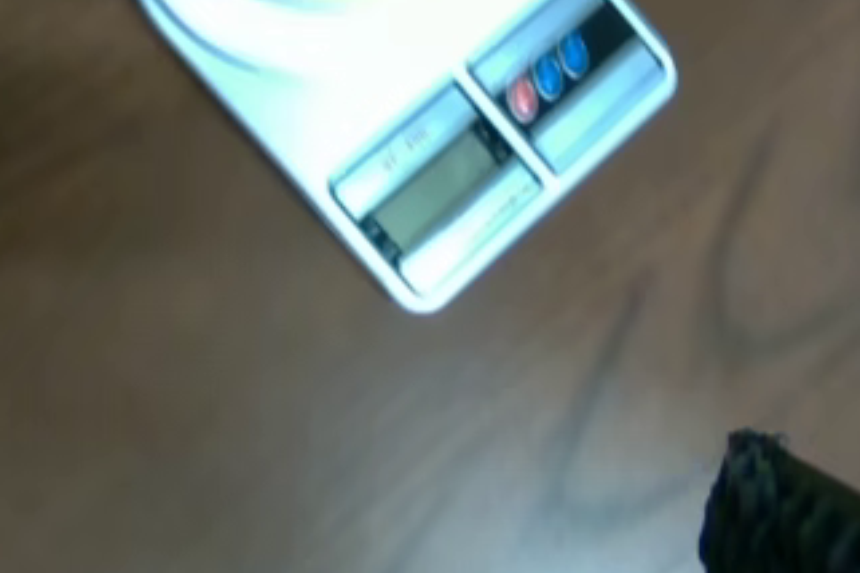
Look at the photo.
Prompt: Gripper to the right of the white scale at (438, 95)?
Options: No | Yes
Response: No

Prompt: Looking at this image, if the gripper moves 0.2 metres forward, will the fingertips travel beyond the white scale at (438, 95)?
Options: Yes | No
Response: No

